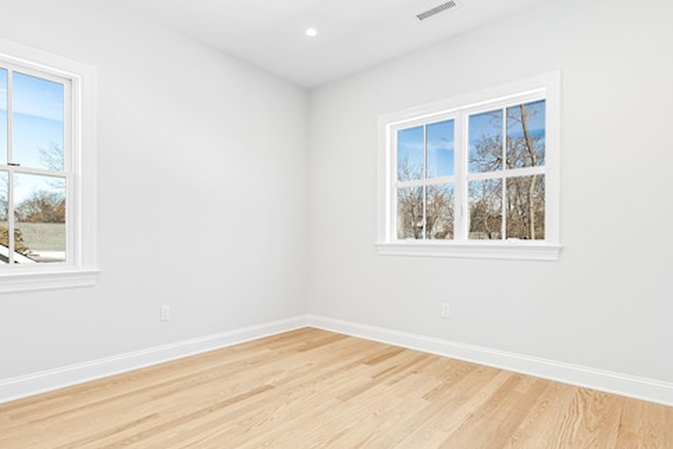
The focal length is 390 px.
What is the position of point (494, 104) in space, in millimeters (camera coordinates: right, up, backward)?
(1332, 1003, -3334)

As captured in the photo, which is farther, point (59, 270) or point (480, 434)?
point (59, 270)

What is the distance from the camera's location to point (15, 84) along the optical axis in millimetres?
2626

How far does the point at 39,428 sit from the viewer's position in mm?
2038

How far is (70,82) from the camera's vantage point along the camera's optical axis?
2.86 meters

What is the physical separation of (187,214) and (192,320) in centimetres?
95

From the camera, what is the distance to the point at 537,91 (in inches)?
122

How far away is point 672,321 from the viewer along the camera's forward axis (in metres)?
2.46

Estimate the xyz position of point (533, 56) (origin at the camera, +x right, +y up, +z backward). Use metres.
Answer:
(1.52, 1.30, -3.08)

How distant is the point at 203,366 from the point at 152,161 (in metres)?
1.74

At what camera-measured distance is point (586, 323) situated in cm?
275

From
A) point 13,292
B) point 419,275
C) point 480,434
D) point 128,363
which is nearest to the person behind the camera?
point 480,434

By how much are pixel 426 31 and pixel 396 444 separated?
10.5 ft

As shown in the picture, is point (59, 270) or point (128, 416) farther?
point (59, 270)

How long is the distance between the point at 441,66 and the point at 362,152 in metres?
1.12

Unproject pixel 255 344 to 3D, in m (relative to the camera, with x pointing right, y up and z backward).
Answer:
(-0.81, -1.19, -3.75)

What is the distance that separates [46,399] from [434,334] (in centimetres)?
299

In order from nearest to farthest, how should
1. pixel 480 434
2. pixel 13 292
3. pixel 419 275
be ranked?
pixel 480 434 < pixel 13 292 < pixel 419 275

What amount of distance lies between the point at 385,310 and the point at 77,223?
2792mm

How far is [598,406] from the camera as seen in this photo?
2395 millimetres

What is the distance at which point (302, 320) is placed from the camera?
177 inches

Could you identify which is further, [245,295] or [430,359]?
[245,295]

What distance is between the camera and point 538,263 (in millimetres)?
2978
